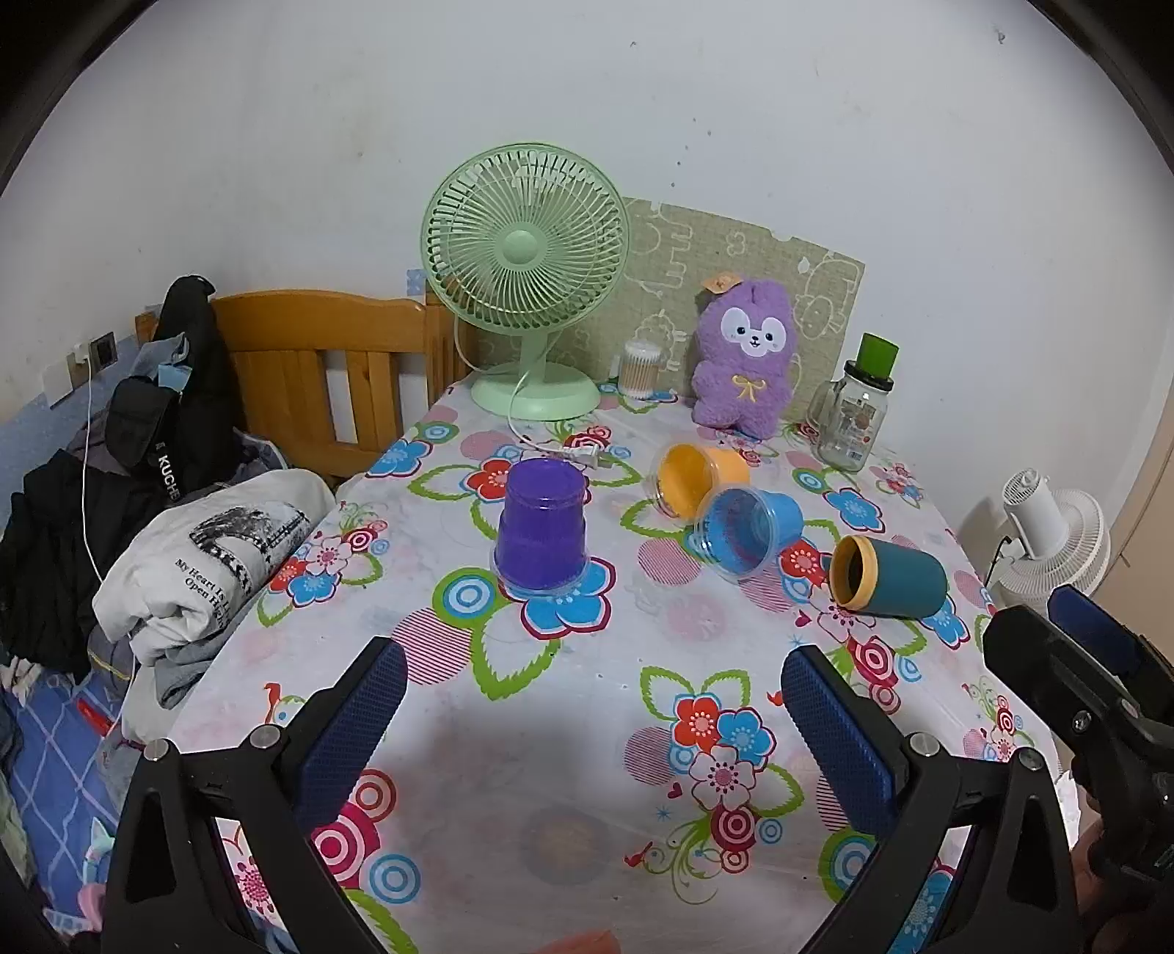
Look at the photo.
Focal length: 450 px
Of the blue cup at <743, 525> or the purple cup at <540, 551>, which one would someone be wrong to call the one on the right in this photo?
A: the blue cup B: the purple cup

B

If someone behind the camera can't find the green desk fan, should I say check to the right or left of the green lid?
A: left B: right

A

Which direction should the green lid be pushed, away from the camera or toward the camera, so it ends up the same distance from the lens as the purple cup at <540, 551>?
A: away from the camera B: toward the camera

B

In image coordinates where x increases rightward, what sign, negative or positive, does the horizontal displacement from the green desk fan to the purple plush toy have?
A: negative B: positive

B

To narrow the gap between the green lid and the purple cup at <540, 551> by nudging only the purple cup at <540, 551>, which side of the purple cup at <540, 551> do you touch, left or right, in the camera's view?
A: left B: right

A

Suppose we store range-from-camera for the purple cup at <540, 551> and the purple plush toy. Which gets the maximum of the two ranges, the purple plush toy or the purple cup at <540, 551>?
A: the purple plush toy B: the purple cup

A

